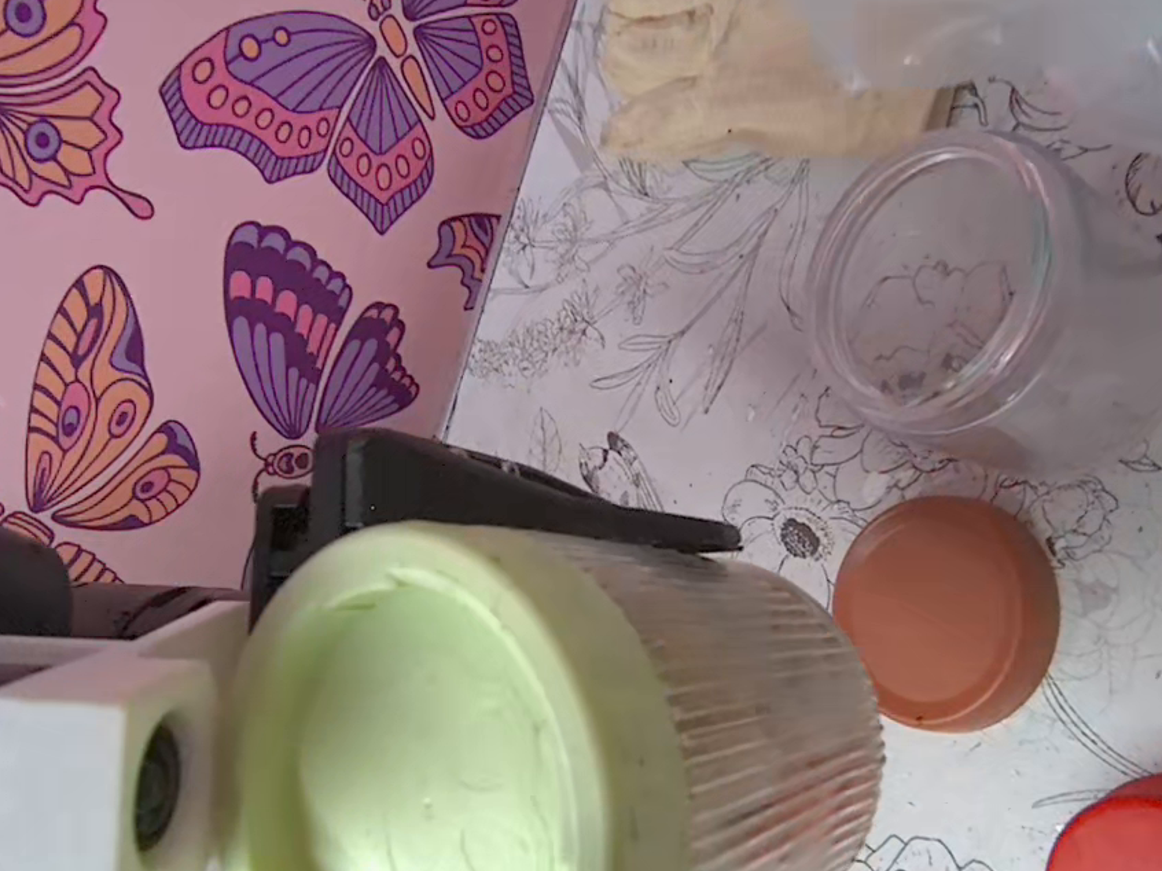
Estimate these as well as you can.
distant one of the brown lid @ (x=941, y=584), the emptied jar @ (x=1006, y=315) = the brown lid
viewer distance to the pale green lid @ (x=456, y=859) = 13 cm
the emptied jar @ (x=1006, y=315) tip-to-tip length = 13 cm
